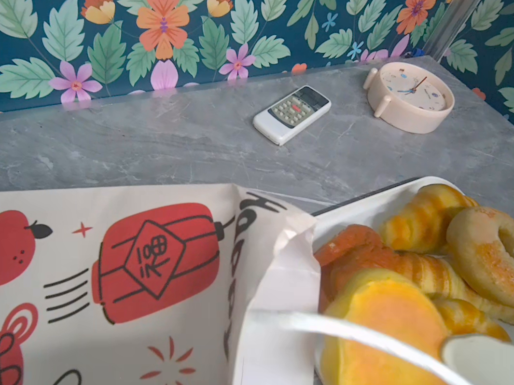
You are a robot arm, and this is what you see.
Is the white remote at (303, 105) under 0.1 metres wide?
Yes

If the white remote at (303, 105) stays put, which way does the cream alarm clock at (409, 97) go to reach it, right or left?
left

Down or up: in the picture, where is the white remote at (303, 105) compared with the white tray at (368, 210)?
up

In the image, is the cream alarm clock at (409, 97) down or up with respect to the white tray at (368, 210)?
up

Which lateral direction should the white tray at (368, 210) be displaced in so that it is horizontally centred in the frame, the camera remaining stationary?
left

